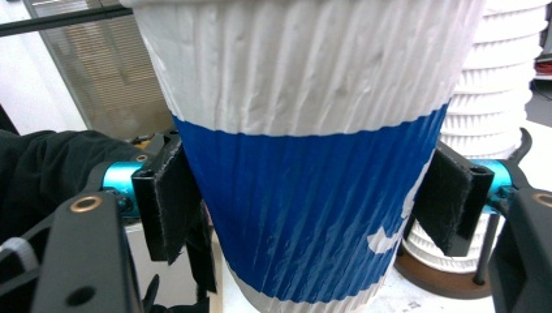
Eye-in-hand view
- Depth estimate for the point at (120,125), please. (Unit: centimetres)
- I'd estimate 224.8 centimetres.
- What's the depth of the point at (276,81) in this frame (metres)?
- 0.050 metres or so.
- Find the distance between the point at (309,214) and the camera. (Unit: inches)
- About 2.6 inches from the camera.
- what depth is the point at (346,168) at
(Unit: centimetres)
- 6.0 centimetres.
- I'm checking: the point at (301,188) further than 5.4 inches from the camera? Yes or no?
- No.
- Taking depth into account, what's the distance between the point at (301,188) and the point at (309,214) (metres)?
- Around 0.008 metres.
